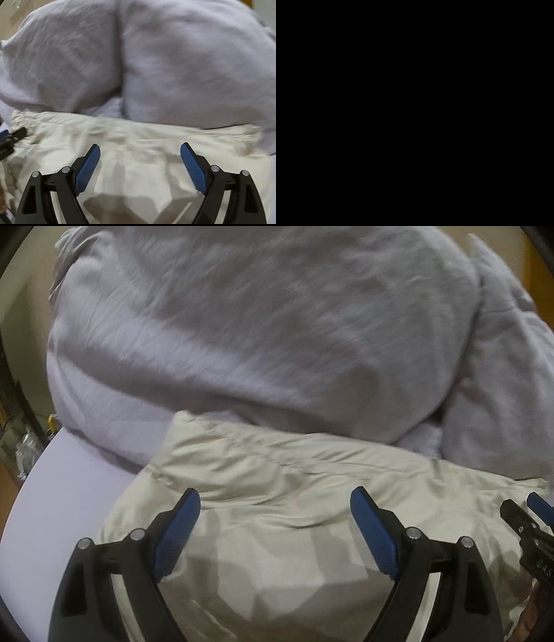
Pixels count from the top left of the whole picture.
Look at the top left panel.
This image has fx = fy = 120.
the spot at (218, 69) depth estimate (centimetres): 11.4
farther object (the spot at (232, 132) | the spot at (81, 80)): spot at (81, 80)
the spot at (65, 60) camera range (centimetres): 17.0
